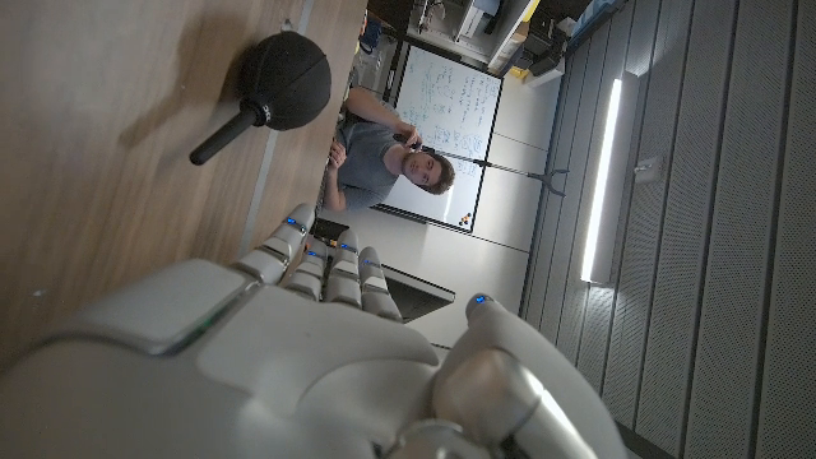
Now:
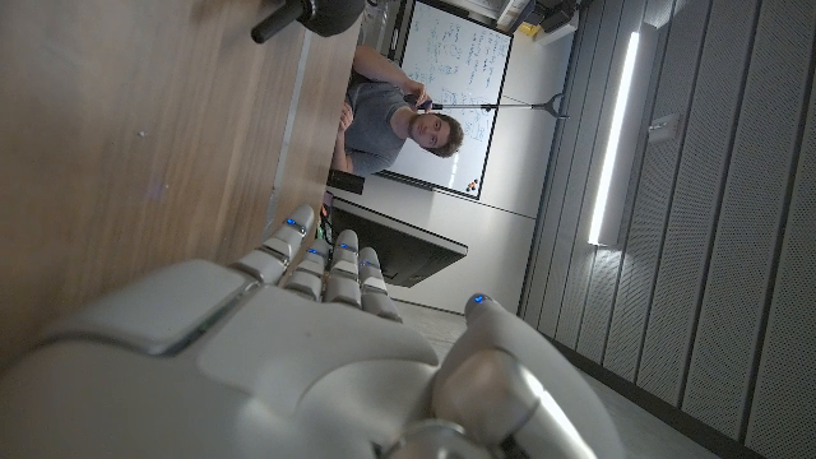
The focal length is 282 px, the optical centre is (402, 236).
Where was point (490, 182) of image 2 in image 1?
[482, 217]
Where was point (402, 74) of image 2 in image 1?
[394, 116]
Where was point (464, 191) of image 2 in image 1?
[457, 225]
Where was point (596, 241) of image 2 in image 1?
[588, 278]
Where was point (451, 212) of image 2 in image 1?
[445, 246]
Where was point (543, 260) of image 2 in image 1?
[537, 295]
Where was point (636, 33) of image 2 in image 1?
[619, 80]
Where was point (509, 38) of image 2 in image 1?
[499, 81]
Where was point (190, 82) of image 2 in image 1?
[112, 216]
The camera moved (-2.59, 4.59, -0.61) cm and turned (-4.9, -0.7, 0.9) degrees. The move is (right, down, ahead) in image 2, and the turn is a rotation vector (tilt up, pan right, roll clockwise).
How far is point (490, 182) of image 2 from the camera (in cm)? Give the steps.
Same point in image 1: (482, 217)
Lens distortion: small
Corrected for the turn = (482, 217) rotated by (4.9, 0.7, -0.9) degrees = (486, 191)
Parallax in y = 191 - 182 = 9 px, too small to triangulate
Depth: about 231.9 cm
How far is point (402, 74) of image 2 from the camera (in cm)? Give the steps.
Same point in image 1: (394, 116)
Lens distortion: small, but non-square pixels can throw off triangulation
Depth: about 119.5 cm
